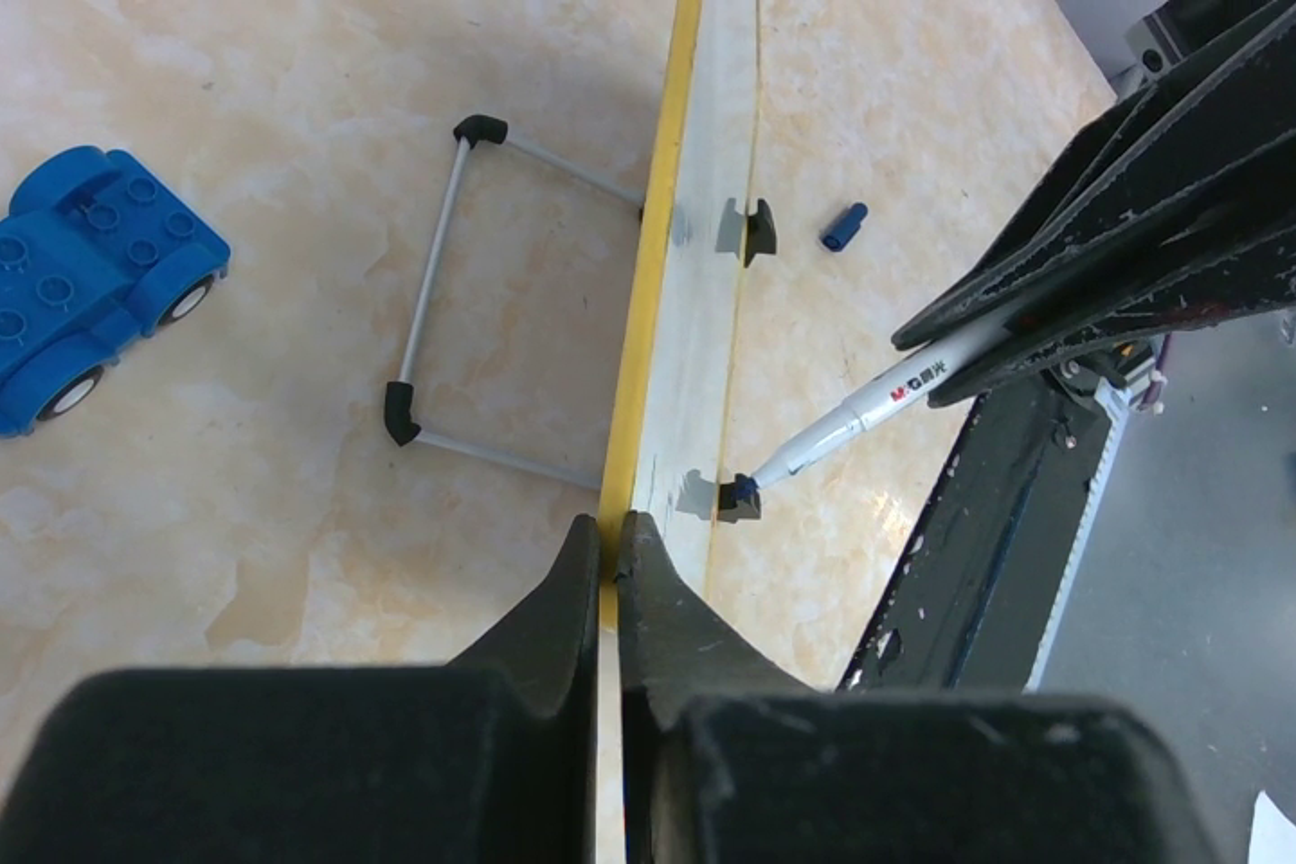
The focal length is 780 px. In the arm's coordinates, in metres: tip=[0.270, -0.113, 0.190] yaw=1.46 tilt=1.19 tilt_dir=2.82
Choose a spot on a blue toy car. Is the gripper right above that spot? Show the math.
Blue toy car: at (9, 306)
Going straight down, the gripper lands at: (404, 589)
Offset right in the picture ≈ -0.131 m
Offset up in the picture ≈ 0.073 m
Picture right, in the arm's axes = (cos(yaw), sin(yaw)) = (cos(1.46), sin(1.46)) = (0.111, 0.994)
Picture up, in the arm's axes = (-sin(yaw), cos(yaw)) = (-0.994, 0.111)
Move = offset right × picture right + offset up × picture up = -0.131 × (0.111, 0.994) + 0.073 × (-0.994, 0.111) = (-0.087, -0.122) m
Target = tip + move = (0.270, -0.113) + (-0.087, -0.122) = (0.183, -0.235) m
Distance to move = √((-0.087)² + (-0.122)²) = 0.150 m
Lined up (within 0.02 m)? 0.150 ≥ 0.02, so no
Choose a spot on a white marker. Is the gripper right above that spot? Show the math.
White marker: at (933, 364)
Going straight down, the gripper lands at: (404, 589)
Offset right in the picture ≈ 0.080 m
Offset up in the picture ≈ 0.044 m
Picture right, in the arm's axes = (cos(yaw), sin(yaw)) = (cos(1.46), sin(1.46)) = (0.111, 0.994)
Picture up, in the arm's axes = (-sin(yaw), cos(yaw)) = (-0.994, 0.111)
Move = offset right × picture right + offset up × picture up = 0.080 × (0.111, 0.994) + 0.044 × (-0.994, 0.111) = (-0.035, 0.084) m
Target = tip + move = (0.270, -0.113) + (-0.035, 0.084) = (0.235, -0.029) m
Distance to move = √((-0.035)² + 0.084²) = 0.091 m
Lined up (within 0.02 m)? 0.091 ≥ 0.02, so no
